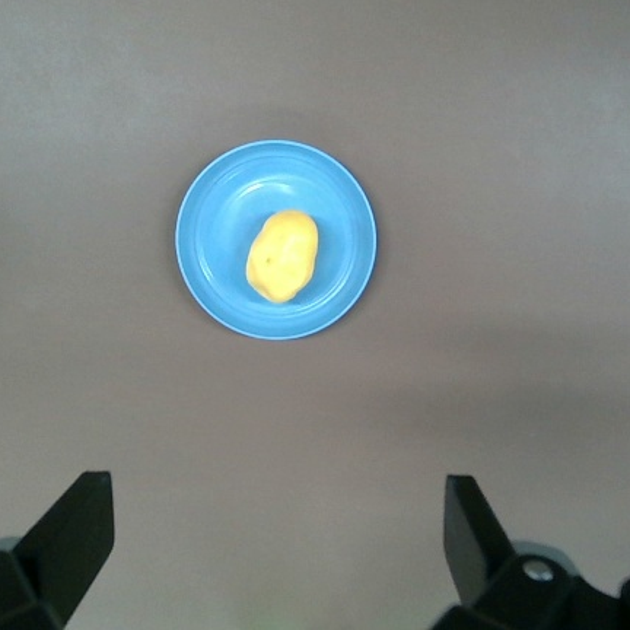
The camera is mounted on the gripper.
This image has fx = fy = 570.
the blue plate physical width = 8 in.
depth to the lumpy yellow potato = 21 in.
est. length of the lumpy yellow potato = 3 in.
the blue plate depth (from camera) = 22 in.
